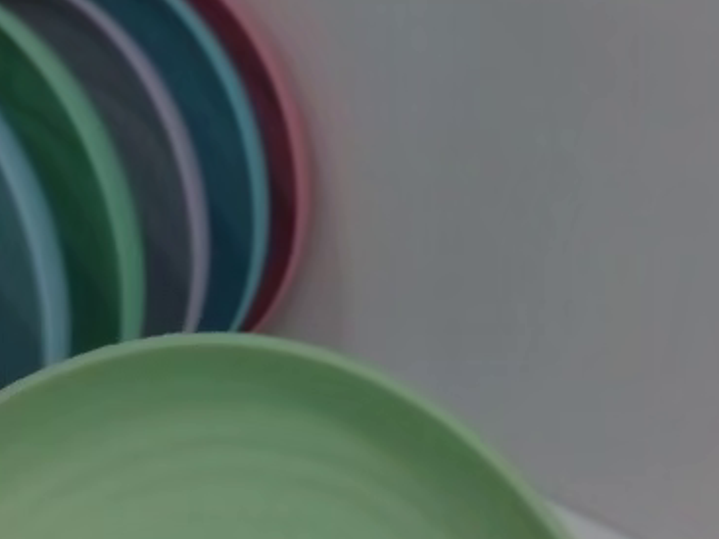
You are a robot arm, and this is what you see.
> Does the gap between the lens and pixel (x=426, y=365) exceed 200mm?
Yes
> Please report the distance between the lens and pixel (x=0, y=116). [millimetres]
374
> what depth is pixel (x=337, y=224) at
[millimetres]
482
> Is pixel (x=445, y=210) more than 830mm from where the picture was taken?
No
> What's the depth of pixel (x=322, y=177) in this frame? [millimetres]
479
